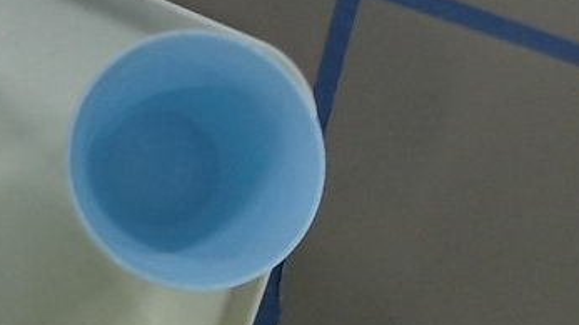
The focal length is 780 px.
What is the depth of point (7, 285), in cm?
29.0
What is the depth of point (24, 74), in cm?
29.1
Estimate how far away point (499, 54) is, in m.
0.334
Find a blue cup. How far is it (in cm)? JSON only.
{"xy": [196, 145], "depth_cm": 29.9}
